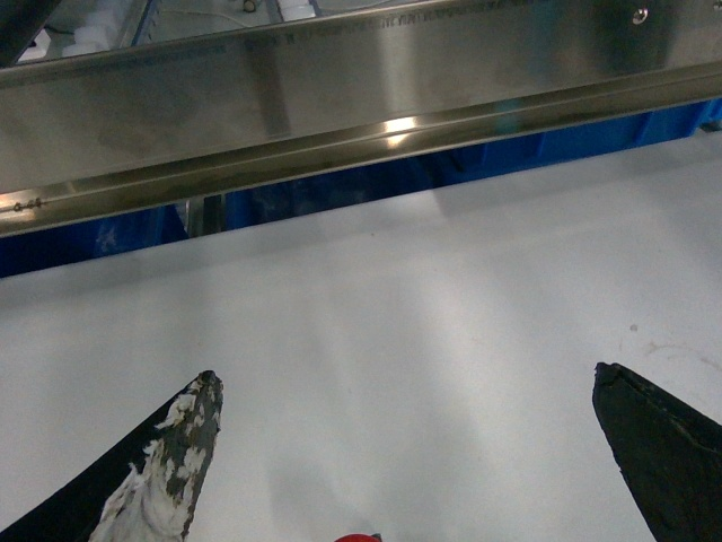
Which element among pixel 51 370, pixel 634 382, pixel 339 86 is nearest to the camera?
pixel 634 382

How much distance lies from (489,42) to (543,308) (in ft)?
0.614

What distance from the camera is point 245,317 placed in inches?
13.55

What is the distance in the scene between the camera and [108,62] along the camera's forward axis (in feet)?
0.750

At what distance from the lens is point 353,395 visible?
309 mm

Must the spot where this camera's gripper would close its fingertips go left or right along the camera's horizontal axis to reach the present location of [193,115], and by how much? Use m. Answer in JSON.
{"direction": "left", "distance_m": 0.109}

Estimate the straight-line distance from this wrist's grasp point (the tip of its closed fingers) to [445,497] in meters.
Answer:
0.206

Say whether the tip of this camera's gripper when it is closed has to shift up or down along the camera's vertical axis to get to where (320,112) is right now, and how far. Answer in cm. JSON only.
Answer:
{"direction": "up", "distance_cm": 12.5}

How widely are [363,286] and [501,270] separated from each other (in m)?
0.109

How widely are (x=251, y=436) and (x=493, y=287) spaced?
8.07 inches

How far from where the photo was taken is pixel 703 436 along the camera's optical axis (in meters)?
0.075

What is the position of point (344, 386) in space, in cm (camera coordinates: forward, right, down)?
(31.3, -1.8, 7.2)

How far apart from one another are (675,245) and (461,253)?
0.174 meters

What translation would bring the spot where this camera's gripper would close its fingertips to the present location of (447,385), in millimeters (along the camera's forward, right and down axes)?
(212, 43, 48)

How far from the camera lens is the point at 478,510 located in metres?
0.268

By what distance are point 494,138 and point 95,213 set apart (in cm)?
26.9

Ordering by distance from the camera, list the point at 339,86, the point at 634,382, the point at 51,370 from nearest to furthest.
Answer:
the point at 634,382
the point at 339,86
the point at 51,370

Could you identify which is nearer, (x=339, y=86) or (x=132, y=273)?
(x=339, y=86)

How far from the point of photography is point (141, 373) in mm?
322

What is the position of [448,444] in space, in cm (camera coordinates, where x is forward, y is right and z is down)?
(29.0, 4.9, 10.3)

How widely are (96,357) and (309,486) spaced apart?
0.598 feet

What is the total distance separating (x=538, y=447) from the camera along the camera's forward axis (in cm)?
28.7

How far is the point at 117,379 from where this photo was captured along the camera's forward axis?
0.320 meters

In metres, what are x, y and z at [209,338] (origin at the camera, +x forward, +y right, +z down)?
(0.336, -0.119, 0.042)

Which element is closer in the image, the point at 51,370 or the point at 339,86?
the point at 339,86

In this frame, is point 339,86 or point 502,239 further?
point 502,239

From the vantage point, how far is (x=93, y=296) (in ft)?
1.174
